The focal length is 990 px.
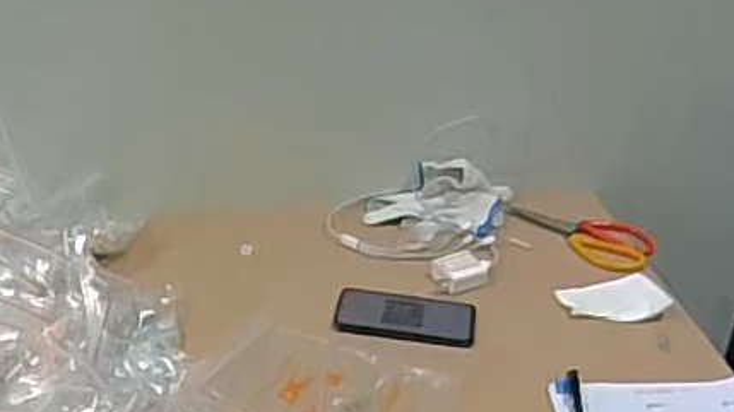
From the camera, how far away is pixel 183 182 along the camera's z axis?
130.4cm

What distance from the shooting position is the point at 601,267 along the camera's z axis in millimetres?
1232

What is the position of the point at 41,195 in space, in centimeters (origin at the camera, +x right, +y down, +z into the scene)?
(-39.0, -1.2, 116.3)

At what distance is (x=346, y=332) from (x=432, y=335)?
3.82 inches

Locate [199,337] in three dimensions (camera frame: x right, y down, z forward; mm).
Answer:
(-186, 146, 1084)

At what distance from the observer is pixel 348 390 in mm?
1041

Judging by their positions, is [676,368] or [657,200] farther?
[657,200]

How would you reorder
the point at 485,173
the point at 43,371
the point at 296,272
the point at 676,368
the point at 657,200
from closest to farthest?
the point at 43,371 → the point at 676,368 → the point at 296,272 → the point at 485,173 → the point at 657,200

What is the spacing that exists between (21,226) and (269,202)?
342mm

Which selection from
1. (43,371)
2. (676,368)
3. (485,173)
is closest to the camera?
(43,371)

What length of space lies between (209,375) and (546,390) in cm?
35.4

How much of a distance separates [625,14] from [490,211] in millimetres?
558

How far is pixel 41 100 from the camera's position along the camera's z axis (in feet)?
3.947

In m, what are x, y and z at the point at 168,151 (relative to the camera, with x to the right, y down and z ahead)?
(-0.263, -0.072, 1.291)

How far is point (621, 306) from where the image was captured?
1.162 meters

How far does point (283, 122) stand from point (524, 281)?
0.379 metres

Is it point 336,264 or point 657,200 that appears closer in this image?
point 336,264

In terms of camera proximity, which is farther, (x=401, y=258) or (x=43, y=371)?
(x=401, y=258)

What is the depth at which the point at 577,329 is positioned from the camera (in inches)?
44.69

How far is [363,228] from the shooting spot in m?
1.291

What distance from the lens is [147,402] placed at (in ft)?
3.078

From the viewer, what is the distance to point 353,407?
3.352 feet

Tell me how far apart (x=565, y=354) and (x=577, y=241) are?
0.215 m
